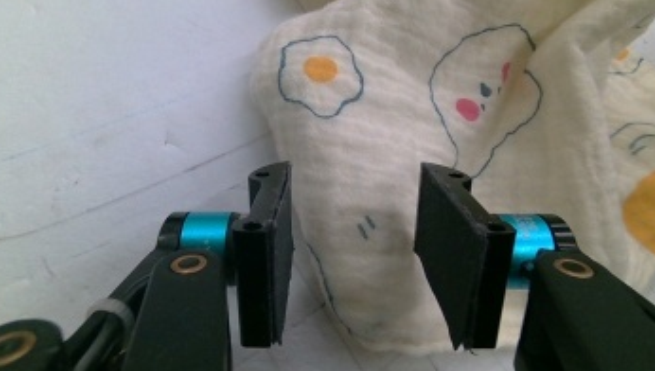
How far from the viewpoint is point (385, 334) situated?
0.104 metres

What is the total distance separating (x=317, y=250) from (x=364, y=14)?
78 mm

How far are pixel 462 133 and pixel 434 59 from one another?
2.7 centimetres

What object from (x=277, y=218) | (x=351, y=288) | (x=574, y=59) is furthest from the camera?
(x=574, y=59)

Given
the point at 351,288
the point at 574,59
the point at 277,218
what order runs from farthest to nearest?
the point at 574,59 → the point at 351,288 → the point at 277,218

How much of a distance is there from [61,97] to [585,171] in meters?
0.158

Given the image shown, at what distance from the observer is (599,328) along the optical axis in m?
0.057

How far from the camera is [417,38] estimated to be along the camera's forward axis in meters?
0.138

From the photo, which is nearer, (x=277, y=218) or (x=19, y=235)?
(x=277, y=218)

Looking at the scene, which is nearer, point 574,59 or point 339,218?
point 339,218

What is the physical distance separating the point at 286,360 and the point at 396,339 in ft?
0.098

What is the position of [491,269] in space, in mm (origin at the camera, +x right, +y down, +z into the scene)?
(28, 14, 71)

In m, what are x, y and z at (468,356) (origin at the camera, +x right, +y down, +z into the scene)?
(0.043, 0.052, 0.127)

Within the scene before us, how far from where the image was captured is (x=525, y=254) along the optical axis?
77 mm

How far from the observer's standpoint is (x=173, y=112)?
132 millimetres

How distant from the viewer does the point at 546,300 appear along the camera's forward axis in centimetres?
6.6

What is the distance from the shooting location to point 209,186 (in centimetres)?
12.5

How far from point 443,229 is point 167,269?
0.054 metres

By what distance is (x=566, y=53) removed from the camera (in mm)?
129

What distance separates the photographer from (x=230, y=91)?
143 millimetres

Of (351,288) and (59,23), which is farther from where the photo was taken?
(59,23)

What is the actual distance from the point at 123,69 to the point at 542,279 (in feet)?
0.438

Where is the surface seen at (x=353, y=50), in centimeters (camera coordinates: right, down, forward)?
(0.8, -4.2, 12.8)
